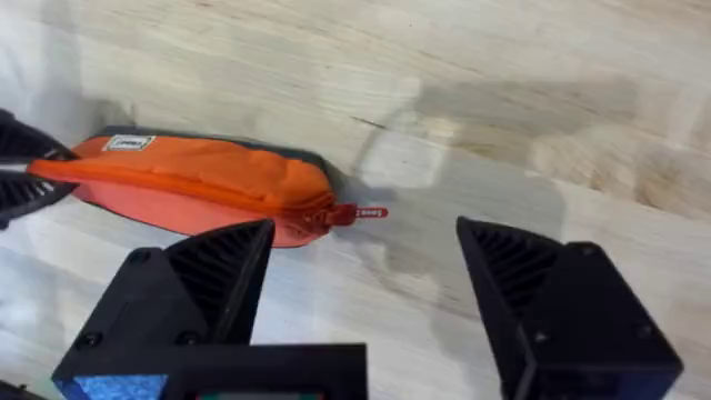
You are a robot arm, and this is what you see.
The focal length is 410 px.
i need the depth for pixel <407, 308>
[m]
~0.357 metres
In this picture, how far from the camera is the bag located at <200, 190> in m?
~0.278 metres
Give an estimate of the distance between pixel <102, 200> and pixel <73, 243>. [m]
~0.144 metres
